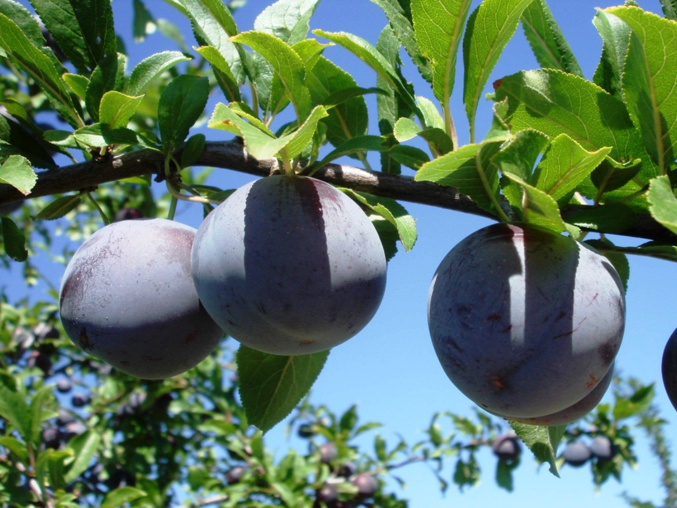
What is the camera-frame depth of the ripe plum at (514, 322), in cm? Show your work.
Edge pixels: (518, 226), (518, 421)
Real size across the line of sight ≈ 5.0 cm
Size in pixels = 421 - 226 = 195 px
Focal length ≈ 1370 px
Depth = focal length · real size / size in pixels = 1370 · 5.0 / 195 = 35.1 cm
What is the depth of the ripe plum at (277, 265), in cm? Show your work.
Edge pixels: (191, 266), (387, 266)
Real size across the line of sight ≈ 5.2 cm
Size in pixels = 387 - 191 = 196 px
Depth = focal length · real size / size in pixels = 1370 · 5.2 / 196 = 36.3 cm
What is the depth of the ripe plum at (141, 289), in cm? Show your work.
Edge pixels: (66, 332), (223, 332)
Real size across the line of sight ≈ 4.5 cm
Size in pixels = 223 - 66 = 157 px
Depth = focal length · real size / size in pixels = 1370 · 4.5 / 157 = 39.3 cm
